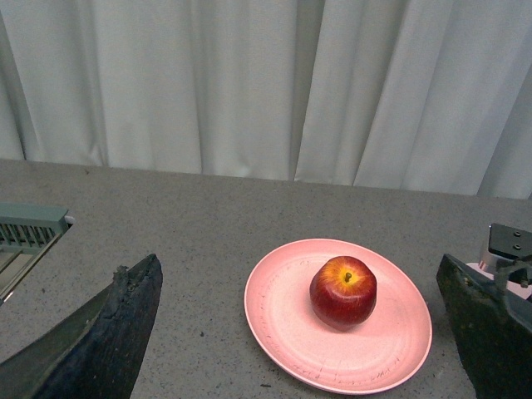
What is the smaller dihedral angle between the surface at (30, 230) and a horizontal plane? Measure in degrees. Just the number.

87

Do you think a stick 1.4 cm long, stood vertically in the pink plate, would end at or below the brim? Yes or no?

yes

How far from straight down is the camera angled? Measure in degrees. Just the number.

57

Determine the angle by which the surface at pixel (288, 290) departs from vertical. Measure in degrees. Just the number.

85

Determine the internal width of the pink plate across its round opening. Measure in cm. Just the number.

21.2

